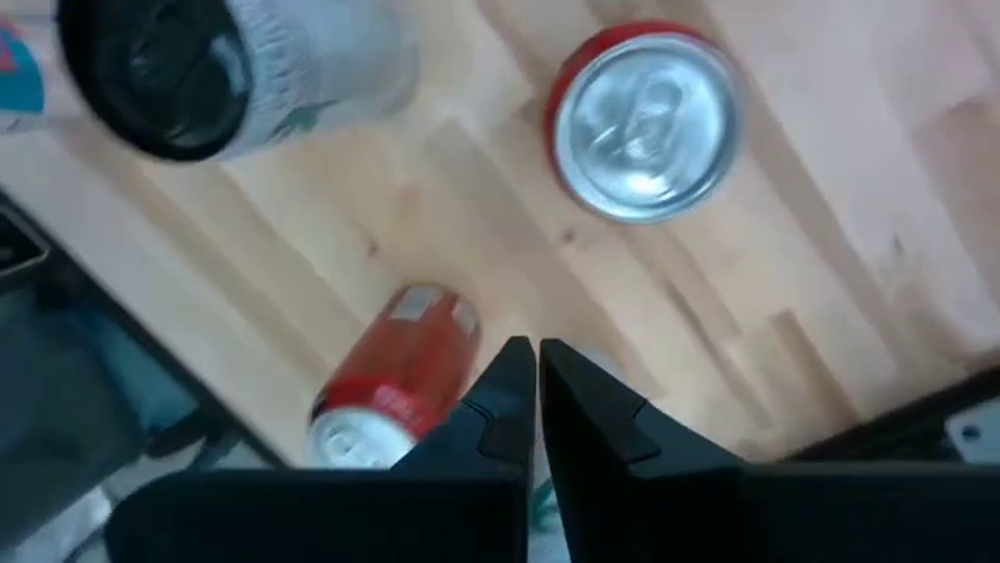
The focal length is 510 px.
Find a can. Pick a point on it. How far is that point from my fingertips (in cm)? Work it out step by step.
Where the fingertips would meet: at (547, 364), depth ~ 10.9 cm
Can: at (644, 111), depth ~ 15.2 cm
Ahead = object depth - fingertip depth = 15.2 - 10.9 = 4.3 cm
Right of the fingertips ~ 3.3 cm
Down from the fingertips ~ -6.8 cm
Total distance = sqrt(ahead**2 + right**2 + down**2) = sqrt(4.3**2 + 3.3**2 + (-6.8)**2) = 8.7 cm
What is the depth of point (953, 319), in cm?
27.6
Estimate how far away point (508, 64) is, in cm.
26.8
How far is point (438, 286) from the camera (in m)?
0.320
